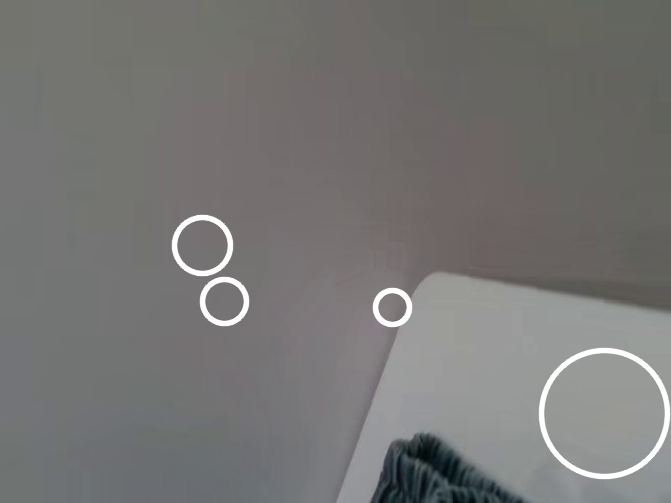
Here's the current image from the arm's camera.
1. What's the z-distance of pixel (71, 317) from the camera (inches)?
Close to 15.0 inches.
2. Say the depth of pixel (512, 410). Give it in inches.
Maybe 14.1 inches.
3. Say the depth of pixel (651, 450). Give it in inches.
Depth: 10.7 inches.
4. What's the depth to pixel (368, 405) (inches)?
About 19.6 inches from the camera.
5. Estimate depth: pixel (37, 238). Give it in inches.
14.5 inches or so.
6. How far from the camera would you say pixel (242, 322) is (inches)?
I'd estimate 16.9 inches.
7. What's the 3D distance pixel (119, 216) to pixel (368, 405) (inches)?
Just about 9.4 inches.
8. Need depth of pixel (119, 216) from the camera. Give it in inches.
Its depth is about 15.1 inches.
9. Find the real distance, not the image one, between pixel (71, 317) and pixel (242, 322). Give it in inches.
Around 4.2 inches.
